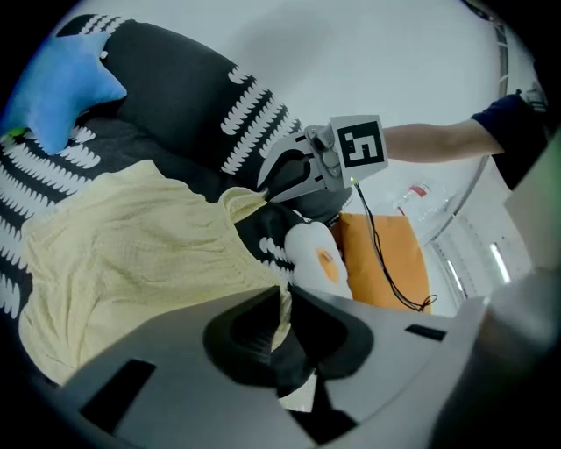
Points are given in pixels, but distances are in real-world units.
The spot at <227, 131> lies at a distance from the spot at <377, 217> of about 668 millimeters.
The picture puts the spot at <305, 157> at a depth of 194 millimeters.
The straight-line distance between the spot at <259, 251> and the spot at <296, 153> is 208 millimeters.
